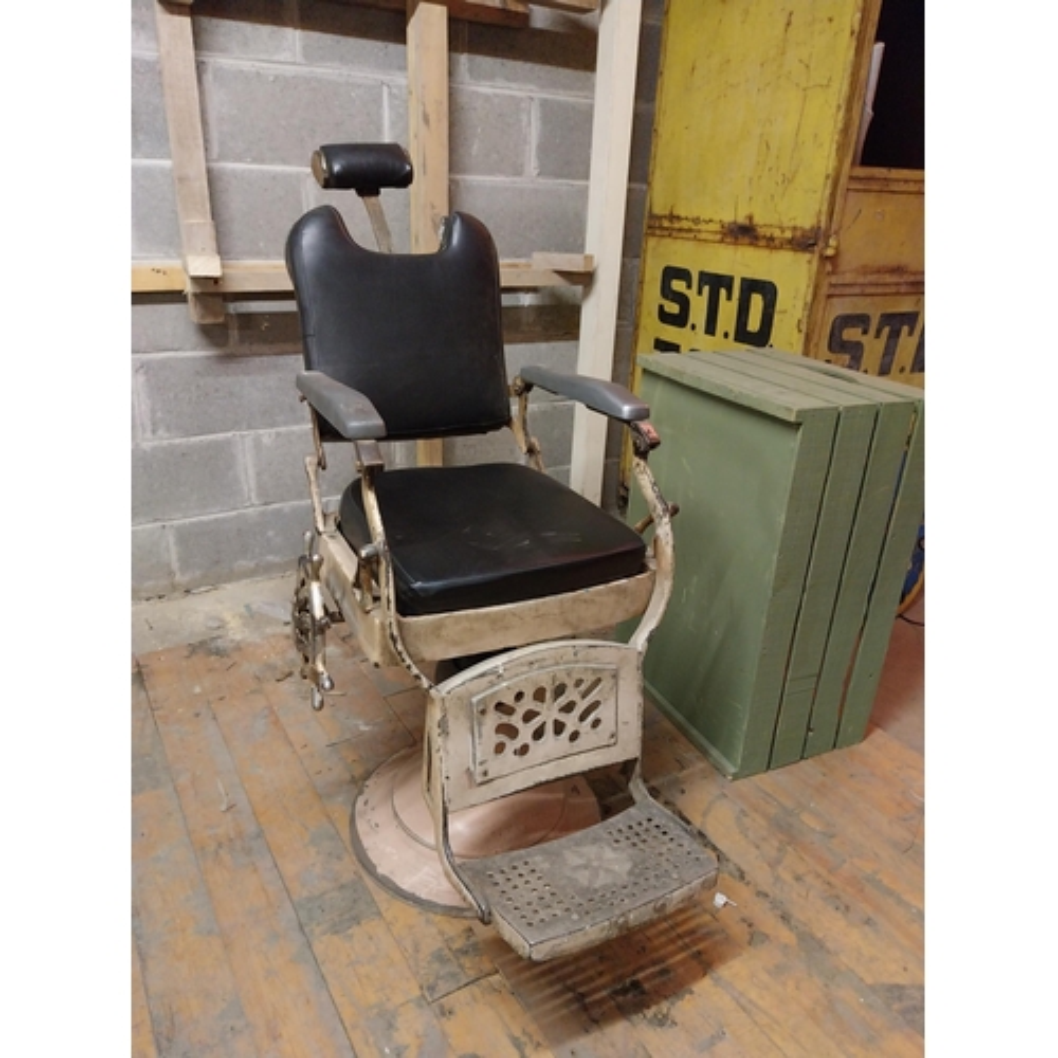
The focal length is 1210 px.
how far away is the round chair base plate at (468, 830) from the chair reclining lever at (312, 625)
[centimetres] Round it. 41 cm
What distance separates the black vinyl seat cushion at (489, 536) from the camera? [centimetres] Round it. 180 cm
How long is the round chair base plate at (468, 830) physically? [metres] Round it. 0.40 m
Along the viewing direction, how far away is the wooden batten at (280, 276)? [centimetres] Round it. 246 cm
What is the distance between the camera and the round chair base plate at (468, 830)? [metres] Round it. 1.94 m
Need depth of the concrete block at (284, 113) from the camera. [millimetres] 2459 mm
